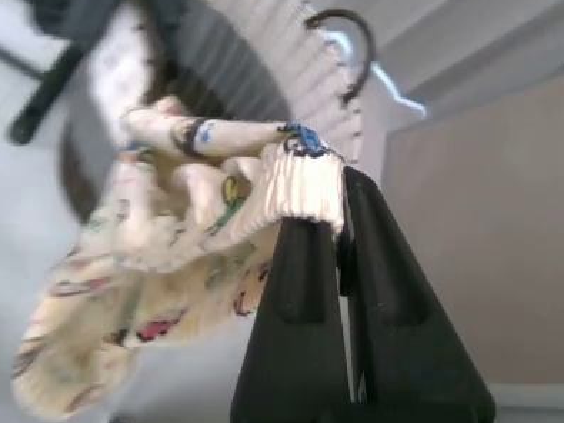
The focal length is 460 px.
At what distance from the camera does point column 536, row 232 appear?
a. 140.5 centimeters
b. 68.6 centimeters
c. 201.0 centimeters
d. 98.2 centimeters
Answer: d.
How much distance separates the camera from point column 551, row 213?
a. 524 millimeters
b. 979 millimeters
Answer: b.
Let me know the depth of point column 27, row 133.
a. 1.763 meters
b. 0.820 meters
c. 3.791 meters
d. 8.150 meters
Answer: b.
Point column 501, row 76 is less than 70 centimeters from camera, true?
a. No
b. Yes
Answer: a.
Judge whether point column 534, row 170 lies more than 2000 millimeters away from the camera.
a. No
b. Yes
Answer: a.
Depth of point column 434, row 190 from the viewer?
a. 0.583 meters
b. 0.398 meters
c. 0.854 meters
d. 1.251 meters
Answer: d.
